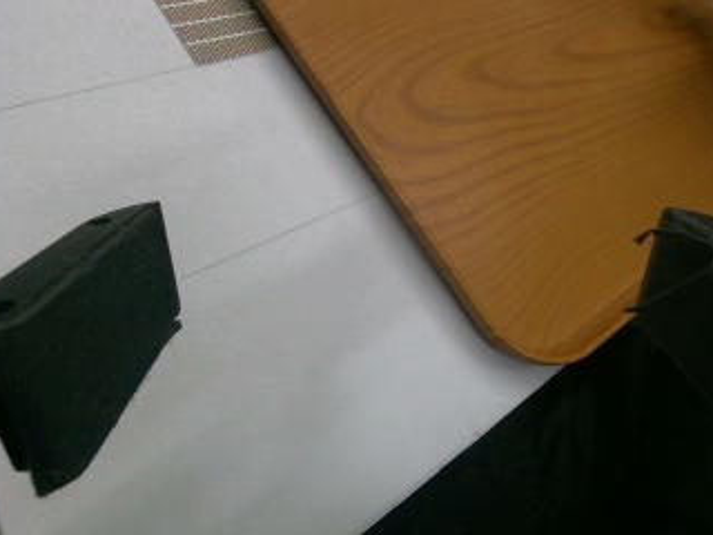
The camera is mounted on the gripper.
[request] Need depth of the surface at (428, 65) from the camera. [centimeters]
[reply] 25.5 cm
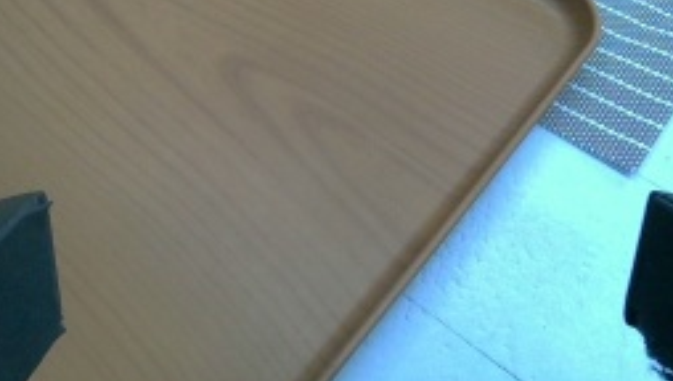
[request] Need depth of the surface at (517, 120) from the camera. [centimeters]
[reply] 22.3 cm
